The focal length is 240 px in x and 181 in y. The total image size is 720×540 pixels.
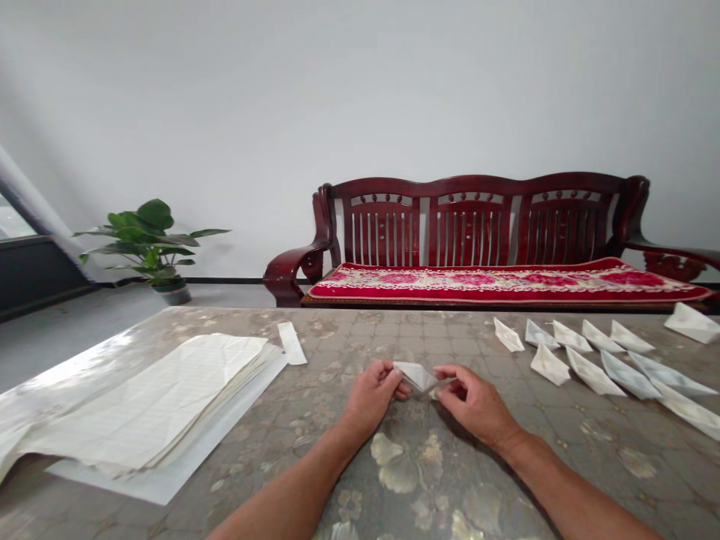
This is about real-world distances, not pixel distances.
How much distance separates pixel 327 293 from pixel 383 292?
241 millimetres

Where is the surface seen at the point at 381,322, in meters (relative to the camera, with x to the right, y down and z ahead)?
(0.057, 0.175, 0.594)

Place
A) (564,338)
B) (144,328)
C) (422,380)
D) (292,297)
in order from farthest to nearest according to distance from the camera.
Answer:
(292,297) > (144,328) > (564,338) > (422,380)

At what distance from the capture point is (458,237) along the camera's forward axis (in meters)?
1.295

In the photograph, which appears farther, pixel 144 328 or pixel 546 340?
pixel 144 328

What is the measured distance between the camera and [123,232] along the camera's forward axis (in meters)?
1.657

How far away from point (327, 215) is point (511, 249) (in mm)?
1083

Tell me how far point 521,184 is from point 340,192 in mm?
1009

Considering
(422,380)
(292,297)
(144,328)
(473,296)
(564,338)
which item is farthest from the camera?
(292,297)

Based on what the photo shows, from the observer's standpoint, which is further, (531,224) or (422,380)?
(531,224)

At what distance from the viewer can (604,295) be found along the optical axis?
801 millimetres

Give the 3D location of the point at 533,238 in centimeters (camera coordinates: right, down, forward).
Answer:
(96.5, -23.1, 118.3)

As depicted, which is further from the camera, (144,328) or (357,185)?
(357,185)

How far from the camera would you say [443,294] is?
0.923m

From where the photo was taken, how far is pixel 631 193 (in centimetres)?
98.1

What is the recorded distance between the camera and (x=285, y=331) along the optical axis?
60.6cm

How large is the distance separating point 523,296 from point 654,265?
0.801 meters

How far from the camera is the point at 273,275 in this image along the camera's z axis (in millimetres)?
1006

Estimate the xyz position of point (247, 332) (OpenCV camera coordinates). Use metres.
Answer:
(-0.265, 0.200, 0.623)

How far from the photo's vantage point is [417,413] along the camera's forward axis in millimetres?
354

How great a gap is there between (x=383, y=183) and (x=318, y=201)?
38.2cm

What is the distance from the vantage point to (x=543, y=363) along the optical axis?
39.4 centimetres

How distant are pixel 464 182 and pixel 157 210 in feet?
5.885
